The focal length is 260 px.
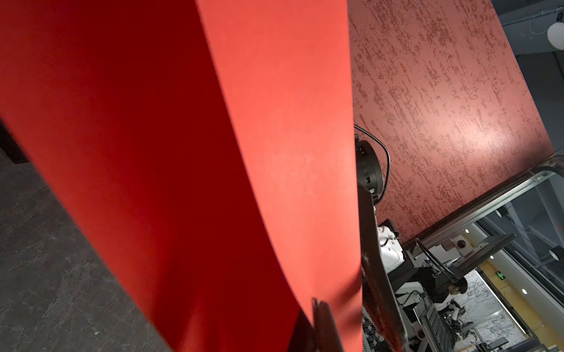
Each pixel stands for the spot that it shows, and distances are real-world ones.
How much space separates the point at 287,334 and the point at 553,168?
3.035ft

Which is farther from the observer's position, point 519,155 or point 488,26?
point 519,155

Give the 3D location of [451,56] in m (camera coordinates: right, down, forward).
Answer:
(0.446, -0.293, 0.626)

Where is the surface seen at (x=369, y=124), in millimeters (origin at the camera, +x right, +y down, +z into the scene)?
(251, -136, 713)

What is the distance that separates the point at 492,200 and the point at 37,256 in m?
1.02

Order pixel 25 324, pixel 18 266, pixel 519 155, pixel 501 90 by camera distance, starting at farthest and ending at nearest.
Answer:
pixel 519 155 → pixel 501 90 → pixel 18 266 → pixel 25 324

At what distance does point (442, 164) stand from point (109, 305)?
830 millimetres

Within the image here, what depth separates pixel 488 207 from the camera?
0.71 m

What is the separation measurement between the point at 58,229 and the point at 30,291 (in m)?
0.10

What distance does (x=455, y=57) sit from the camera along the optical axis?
62.6 centimetres

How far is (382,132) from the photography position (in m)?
0.71

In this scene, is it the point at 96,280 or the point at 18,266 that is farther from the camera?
the point at 96,280

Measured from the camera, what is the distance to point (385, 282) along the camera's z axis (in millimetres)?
115

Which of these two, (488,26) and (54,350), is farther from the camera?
(488,26)

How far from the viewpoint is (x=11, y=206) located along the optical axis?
46.4 centimetres

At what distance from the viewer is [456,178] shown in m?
0.73

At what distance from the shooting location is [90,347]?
1.454 ft

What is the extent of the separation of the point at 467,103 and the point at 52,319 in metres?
0.94

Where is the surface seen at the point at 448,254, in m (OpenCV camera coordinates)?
(0.529, 0.232, 0.774)

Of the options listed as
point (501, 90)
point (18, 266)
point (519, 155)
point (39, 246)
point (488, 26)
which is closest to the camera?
point (18, 266)

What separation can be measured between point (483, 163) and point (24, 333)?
3.293ft

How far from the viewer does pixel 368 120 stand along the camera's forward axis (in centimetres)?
71.0

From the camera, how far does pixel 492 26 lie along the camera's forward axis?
591 mm
